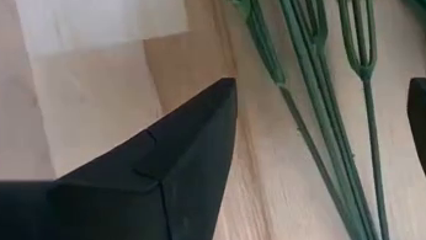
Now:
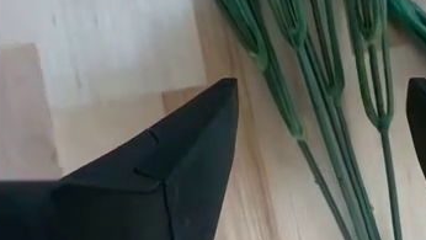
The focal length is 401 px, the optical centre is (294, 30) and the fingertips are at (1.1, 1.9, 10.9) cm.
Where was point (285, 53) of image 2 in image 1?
out of view
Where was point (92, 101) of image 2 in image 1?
[72, 48]
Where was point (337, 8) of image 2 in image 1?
out of view
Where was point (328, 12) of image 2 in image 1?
out of view
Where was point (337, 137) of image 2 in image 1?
[321, 87]
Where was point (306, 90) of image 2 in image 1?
[289, 37]
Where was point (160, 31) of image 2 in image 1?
out of view
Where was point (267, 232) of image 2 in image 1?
[250, 177]
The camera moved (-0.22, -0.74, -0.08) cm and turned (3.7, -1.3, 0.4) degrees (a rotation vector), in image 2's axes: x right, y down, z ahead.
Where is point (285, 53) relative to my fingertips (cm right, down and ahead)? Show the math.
Same point in image 1: out of view, so can't triangulate
Estimated depth: about 11.8 cm
Right of the camera = (x - centre x) * depth / focal length = (285 - 294) * 11.8 / 401 = -0.3 cm
Down from the camera = (y - centre y) * depth / focal length = (53 - 30) * 11.8 / 401 = 0.7 cm
Offset = (right, down, depth) - fingertips = (-0.3, 0.7, 11.8) - (1.1, 1.9, 10.9) = (-1.4, -1.2, 0.9) cm
Would the fingertips close on that exact spot? maybe
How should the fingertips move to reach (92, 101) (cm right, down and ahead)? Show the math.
Same point in image 1: (72, 48)
Lens distortion: small
Corrected for the turn = (72, 48) rotated by (-3.7, 1.3, -0.4) degrees = (83, 75)
Disparity in y = 75 - 101 = -26 px
Pixels from centre = 75 - 30 = 45 px
Depth = (focal length * move down - pixels from centre * move ahead) / disparity = (401 * (-0.74) - 45 * (-0.08)) / (-26) = (-296.74 - (-3.6)) / (-26) = -293.14 / (-26) = 11.3 cm
Right of the camera = (x - centre x) * depth / focal length = (92 - 294) * 11.3 / 401 = -5.7 cm
Down from the camera = (y - centre y) * depth / focal length = (101 - 30) * 11.3 / 401 = 2.0 cm
Offset = (right, down, depth) - fingertips = (-5.7, 2.0, 11.3) - (1.1, 1.9, 10.9) = (-6.8, 0.1, 0.4) cm
Would the fingertips close on that exact spot? no
